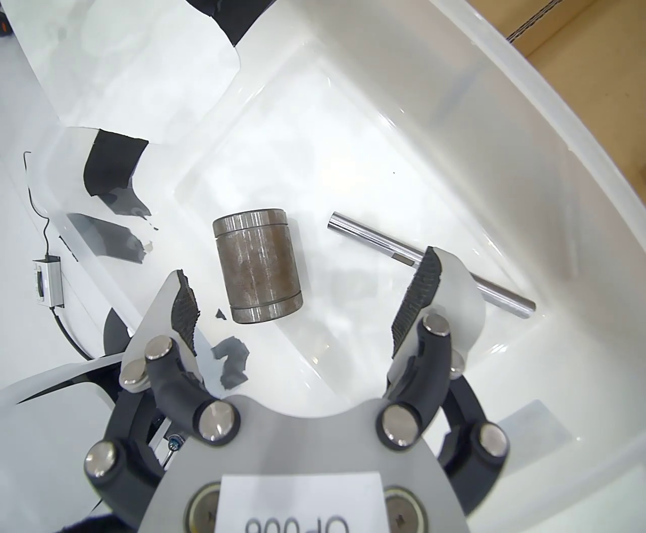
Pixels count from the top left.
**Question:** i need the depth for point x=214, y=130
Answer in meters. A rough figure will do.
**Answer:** 0.21 m.

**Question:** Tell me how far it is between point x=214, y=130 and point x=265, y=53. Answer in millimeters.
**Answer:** 77 mm.

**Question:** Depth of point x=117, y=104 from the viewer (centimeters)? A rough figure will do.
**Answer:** 22 cm.

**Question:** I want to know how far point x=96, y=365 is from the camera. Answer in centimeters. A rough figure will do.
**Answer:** 46 cm.

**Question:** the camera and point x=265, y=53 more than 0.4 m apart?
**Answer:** No.

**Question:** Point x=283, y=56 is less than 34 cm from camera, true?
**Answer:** Yes.

